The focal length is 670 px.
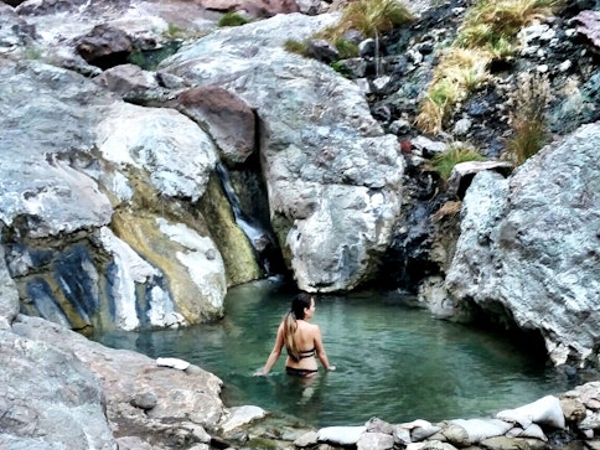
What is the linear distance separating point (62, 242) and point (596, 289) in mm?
4943

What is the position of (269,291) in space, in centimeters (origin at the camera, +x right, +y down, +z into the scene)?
(-36, 82, 809)

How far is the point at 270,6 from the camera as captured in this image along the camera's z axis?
15496mm

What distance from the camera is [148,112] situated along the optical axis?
28.0 feet

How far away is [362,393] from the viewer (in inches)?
203

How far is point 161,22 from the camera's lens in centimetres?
1426

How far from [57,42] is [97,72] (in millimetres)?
2427

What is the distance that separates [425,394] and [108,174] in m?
4.53

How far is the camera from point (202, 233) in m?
7.94

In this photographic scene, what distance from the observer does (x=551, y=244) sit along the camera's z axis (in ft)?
19.1

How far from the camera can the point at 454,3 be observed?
11.2m

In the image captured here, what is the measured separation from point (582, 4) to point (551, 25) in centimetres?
58

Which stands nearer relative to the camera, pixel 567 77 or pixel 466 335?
pixel 466 335

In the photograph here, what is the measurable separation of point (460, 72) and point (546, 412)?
19.8ft

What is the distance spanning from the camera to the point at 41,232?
650 cm

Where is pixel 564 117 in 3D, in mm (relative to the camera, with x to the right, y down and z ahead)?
(3179, -1286, 7951)

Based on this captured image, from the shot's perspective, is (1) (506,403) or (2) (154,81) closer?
(1) (506,403)

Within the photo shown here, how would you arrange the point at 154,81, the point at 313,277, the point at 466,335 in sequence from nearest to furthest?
the point at 466,335, the point at 313,277, the point at 154,81

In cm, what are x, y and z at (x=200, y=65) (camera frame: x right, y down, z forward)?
(-151, -242, 1045)

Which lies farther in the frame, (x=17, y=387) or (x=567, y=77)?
(x=567, y=77)

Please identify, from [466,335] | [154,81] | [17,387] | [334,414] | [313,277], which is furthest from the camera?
[154,81]

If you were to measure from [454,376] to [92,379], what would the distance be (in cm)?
304

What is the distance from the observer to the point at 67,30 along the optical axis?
1376 cm
